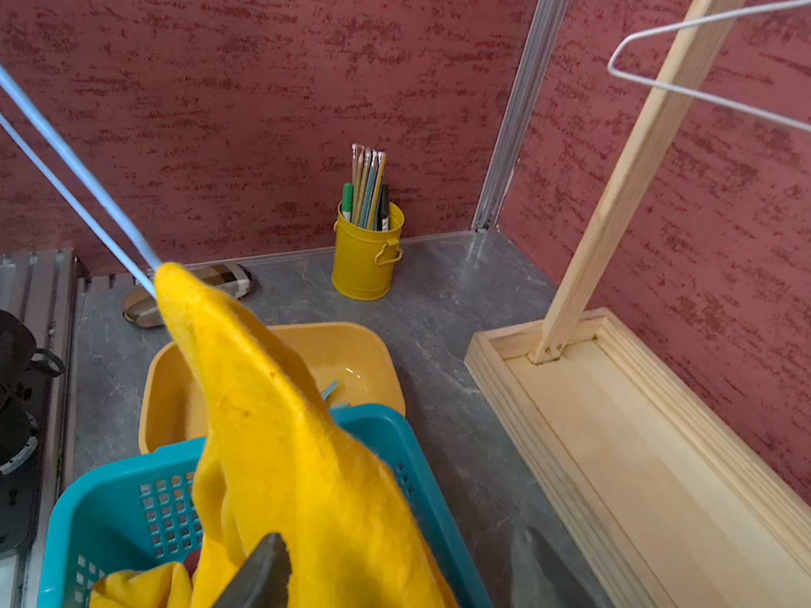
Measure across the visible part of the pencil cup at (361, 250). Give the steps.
True span ≈ 9.6 cm
Edges: (335, 249), (402, 253)
Span in pixels = sqrt((402 - 335)^2 + (253 - 249)^2) = 67 px
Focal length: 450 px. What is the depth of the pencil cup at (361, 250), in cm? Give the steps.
Depth = focal length * true span / span in pixels = 450 * 9.6 / 67 = 64.5 cm
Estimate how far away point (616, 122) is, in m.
0.661
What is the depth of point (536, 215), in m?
0.839
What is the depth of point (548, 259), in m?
0.823
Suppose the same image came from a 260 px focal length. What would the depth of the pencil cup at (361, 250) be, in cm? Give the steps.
Depth = focal length * true span / span in pixels = 260 * 9.6 / 67 = 37.3 cm
